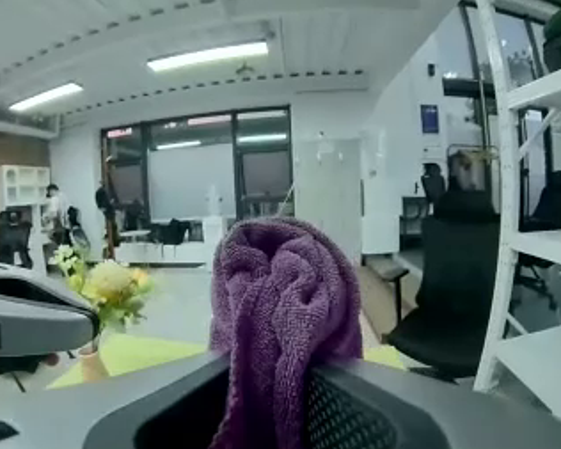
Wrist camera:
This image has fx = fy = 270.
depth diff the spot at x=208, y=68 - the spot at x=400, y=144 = -0.54 m
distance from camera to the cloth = 0.10 m
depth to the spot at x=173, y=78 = 3.43 m
